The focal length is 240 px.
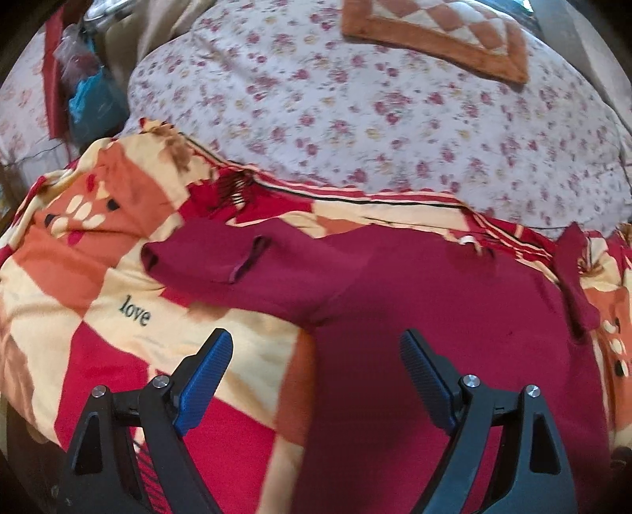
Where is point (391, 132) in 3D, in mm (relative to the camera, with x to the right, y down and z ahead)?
(129, -225, 356)

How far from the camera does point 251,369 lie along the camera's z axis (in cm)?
18.1

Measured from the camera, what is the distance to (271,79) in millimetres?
364

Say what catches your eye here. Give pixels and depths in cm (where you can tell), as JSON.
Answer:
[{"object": "patterned blanket", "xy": [98, 245]}, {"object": "floral quilt", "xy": [375, 119], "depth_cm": 35.6}, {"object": "orange patterned cushion", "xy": [434, 32]}]

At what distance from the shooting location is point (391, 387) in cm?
16.4

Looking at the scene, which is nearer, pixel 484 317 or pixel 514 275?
pixel 484 317

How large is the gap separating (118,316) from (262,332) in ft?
0.607

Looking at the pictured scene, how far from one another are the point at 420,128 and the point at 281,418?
1.468 feet

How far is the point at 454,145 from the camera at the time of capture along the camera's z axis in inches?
13.43

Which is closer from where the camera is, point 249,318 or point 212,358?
point 212,358

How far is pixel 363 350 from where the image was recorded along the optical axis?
0.606ft

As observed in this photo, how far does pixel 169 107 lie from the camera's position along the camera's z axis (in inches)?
15.55

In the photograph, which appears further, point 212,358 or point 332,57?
point 332,57

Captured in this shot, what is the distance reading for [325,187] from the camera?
1.316 feet

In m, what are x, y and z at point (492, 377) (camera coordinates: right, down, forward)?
(0.161, 0.103, 0.160)

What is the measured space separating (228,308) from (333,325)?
0.106 m

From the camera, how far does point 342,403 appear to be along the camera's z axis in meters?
0.157

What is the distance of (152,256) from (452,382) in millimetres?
306
